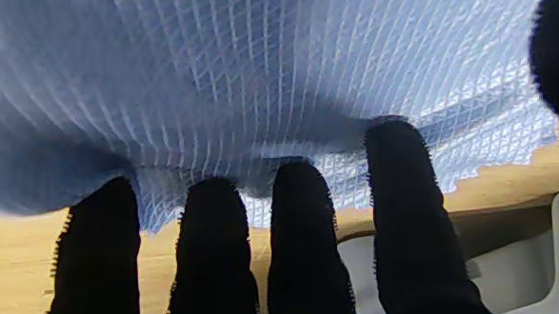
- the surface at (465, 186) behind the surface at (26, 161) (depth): 139 mm
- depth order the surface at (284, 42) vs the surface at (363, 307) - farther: The surface at (363, 307)
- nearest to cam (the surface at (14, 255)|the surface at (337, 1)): The surface at (337, 1)
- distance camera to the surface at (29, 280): 210 mm
